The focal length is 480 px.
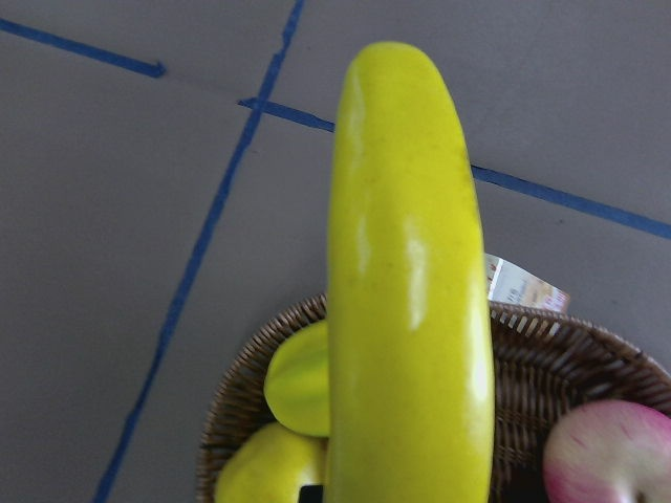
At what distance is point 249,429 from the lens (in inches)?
12.69

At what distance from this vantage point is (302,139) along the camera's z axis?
14.88 inches

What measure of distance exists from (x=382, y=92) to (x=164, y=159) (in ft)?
0.987

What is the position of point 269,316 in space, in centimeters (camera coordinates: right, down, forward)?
(-4.9, 4.9, 35.7)

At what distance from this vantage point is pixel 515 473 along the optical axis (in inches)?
12.28

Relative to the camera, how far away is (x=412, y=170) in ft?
0.368

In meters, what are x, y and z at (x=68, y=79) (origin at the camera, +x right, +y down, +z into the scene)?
(-0.226, -0.144, 0.408)

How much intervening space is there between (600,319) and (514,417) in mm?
91

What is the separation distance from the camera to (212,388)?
35.2 cm

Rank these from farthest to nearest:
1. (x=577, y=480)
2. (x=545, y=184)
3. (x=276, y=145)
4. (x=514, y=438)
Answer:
(x=276, y=145)
(x=545, y=184)
(x=514, y=438)
(x=577, y=480)

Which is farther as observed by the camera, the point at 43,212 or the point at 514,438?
the point at 43,212

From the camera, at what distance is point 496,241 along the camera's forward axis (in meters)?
0.350

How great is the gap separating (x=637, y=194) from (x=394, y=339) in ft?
1.066

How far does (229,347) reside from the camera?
1.167 ft

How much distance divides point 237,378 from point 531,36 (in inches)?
13.15

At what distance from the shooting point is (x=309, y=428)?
0.277m

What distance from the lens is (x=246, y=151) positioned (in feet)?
1.250

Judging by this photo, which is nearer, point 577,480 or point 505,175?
point 577,480

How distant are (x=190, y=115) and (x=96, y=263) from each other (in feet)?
0.453

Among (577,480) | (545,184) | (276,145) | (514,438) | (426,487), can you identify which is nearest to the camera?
(426,487)

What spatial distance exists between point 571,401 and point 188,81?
0.373m

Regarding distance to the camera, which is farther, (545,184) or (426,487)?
(545,184)

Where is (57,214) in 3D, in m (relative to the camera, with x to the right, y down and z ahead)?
(-0.224, -0.029, 0.388)
